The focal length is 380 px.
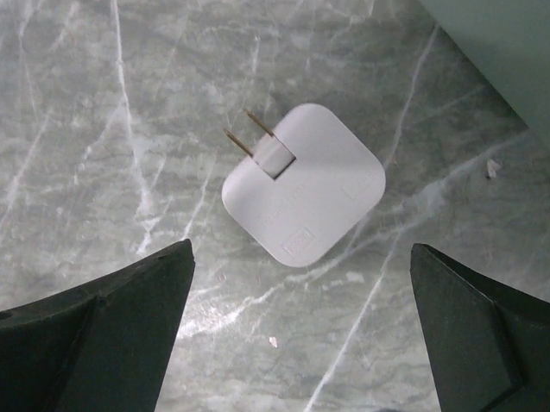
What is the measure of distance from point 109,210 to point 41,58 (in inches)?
3.10

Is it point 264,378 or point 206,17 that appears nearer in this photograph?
point 206,17

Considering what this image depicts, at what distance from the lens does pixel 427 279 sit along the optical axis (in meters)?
0.121

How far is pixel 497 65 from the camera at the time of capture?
0.140m

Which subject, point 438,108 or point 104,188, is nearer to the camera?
point 438,108

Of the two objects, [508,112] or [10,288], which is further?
[10,288]

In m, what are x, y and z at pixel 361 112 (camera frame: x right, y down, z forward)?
(0.041, -0.045, 0.175)

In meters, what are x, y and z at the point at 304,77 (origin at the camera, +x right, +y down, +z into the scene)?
(0.014, -0.061, 0.177)

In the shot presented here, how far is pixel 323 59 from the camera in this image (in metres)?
0.174

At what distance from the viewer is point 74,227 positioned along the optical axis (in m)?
0.200

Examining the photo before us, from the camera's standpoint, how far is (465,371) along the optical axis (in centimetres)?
9.1

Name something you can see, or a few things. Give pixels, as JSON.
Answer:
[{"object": "white plug", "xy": [305, 184]}]

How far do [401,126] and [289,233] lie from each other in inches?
2.92

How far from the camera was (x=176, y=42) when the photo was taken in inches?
7.15

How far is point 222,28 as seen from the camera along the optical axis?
17.8 centimetres

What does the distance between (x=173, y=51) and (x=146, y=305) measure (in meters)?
0.124

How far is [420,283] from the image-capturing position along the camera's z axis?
0.128 meters

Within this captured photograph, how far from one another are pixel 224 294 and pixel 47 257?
0.093m
